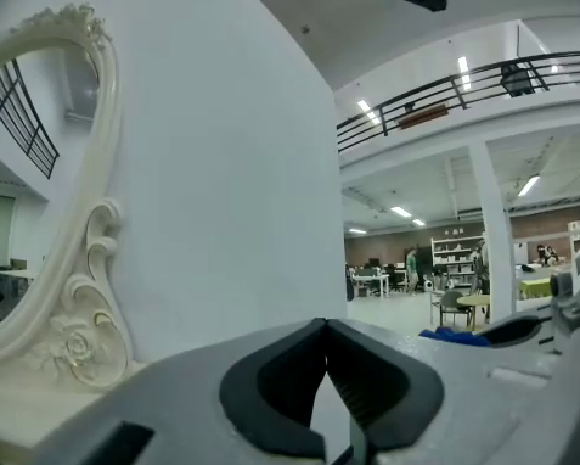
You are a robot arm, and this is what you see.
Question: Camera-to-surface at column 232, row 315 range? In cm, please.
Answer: ~41.2cm

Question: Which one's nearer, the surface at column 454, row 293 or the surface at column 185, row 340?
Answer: the surface at column 185, row 340

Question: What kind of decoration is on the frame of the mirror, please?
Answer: Carved scrolls and a flower

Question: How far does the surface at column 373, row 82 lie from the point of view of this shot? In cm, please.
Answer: ~294.9cm

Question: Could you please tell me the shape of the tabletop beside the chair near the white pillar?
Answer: Round

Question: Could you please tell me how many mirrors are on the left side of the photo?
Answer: There is one mirror on the left side.

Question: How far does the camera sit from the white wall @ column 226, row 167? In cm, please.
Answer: ~44.6cm

